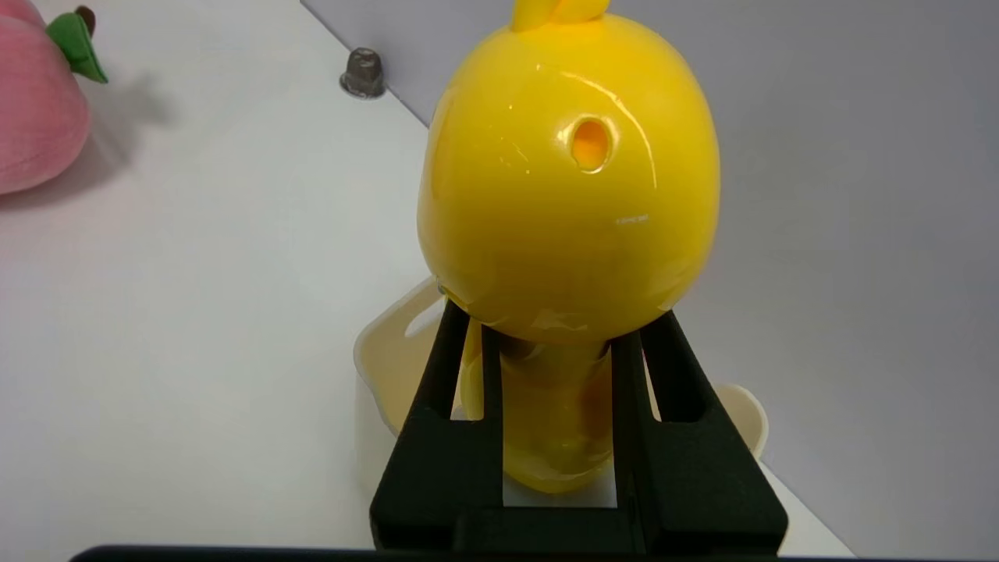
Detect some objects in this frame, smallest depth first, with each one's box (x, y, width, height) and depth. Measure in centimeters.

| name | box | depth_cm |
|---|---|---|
| beige plastic basket | [354, 278, 414, 227] | 16.4 |
| pink peach plush | [0, 0, 107, 194] | 23.9 |

